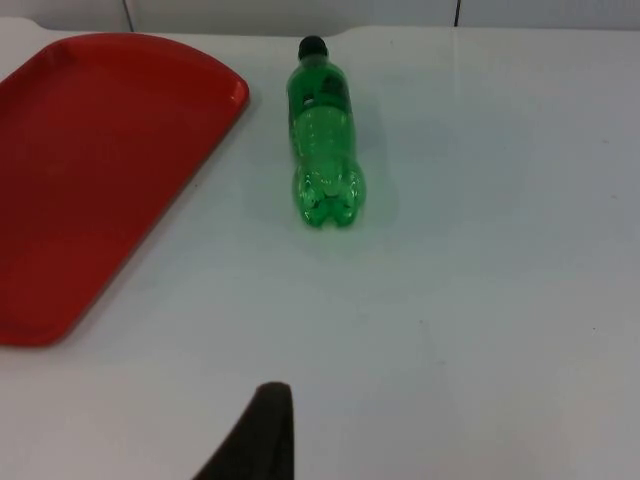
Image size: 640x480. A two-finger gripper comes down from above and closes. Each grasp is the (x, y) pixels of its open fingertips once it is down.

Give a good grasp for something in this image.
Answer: [[280, 120], [361, 114]]

